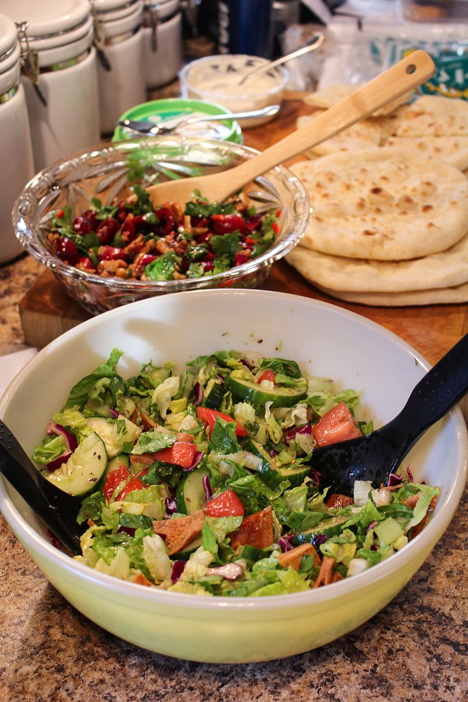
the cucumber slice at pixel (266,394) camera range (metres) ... 0.66
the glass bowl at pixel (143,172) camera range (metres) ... 0.84
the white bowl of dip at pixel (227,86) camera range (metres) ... 1.05
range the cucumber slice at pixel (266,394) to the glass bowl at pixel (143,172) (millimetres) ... 264
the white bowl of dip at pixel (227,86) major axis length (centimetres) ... 10
